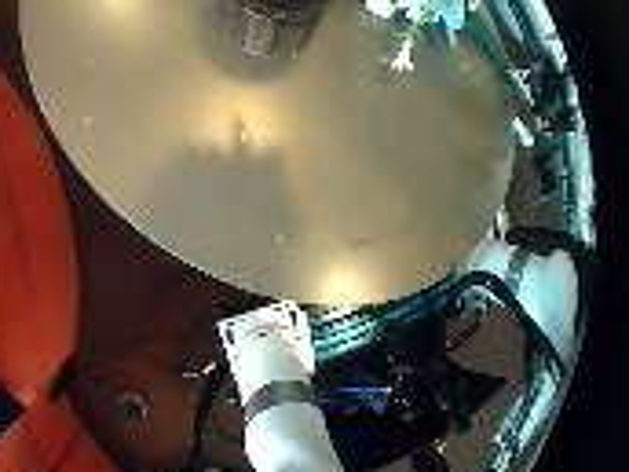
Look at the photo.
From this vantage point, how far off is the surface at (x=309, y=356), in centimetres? The surface at (x=309, y=356) lies at roughly 46.9 cm from the camera.
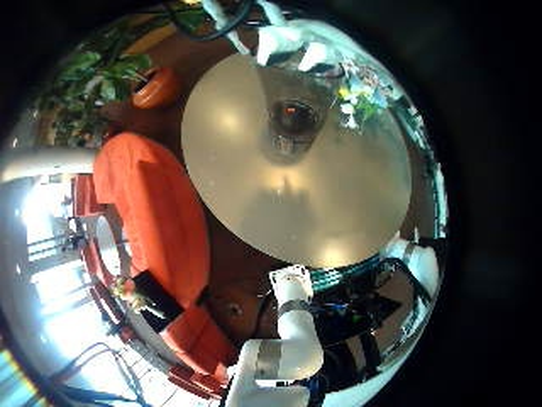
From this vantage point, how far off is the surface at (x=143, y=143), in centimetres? The surface at (x=143, y=143) lies at roughly 85.2 cm from the camera.
